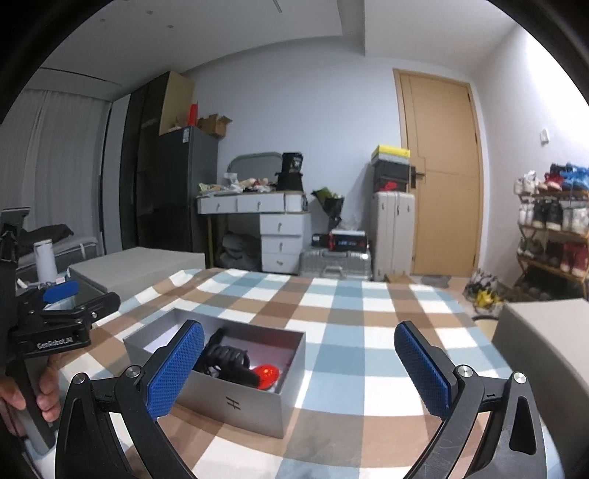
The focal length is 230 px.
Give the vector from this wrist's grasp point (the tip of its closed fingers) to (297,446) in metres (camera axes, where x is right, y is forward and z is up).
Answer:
(-0.004, 0.014, -0.126)

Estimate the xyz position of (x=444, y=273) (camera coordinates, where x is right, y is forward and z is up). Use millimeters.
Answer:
(1429, 1926, -173)

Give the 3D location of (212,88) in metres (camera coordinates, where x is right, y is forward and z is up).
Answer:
(-1.056, 2.008, 1.995)

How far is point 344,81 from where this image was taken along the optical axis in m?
1.731

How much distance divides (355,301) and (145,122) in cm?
281.9

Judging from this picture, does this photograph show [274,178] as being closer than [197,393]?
No

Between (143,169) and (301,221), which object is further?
(143,169)

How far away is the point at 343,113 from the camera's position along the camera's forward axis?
5.952 ft

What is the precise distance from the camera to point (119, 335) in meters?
0.268

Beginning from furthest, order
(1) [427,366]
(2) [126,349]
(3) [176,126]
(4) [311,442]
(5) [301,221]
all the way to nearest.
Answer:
(3) [176,126] > (5) [301,221] > (2) [126,349] > (4) [311,442] > (1) [427,366]

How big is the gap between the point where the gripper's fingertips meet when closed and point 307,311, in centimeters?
29.4

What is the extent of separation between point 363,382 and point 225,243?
1911 millimetres

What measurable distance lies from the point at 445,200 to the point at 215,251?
226.1cm

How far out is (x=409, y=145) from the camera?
175.7cm

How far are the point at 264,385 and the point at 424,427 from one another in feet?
0.558

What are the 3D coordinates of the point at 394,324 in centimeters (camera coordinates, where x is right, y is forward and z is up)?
(15.9, 35.1, -11.7)

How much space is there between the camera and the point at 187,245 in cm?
188.6

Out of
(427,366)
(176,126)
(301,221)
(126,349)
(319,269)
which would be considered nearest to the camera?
(427,366)

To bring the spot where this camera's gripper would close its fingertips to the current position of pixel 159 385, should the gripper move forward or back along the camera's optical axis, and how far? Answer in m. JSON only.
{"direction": "back", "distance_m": 0.070}

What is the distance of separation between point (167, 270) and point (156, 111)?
2385 millimetres

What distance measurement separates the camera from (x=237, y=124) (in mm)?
2044

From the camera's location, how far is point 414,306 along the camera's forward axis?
419 millimetres

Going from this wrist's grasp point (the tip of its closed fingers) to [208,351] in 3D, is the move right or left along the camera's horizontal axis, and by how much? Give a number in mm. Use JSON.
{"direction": "left", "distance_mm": 99}

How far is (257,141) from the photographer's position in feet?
6.690

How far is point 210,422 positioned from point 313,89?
246.5 centimetres

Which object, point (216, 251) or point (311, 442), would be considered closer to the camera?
point (311, 442)

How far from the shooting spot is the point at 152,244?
2.039 m
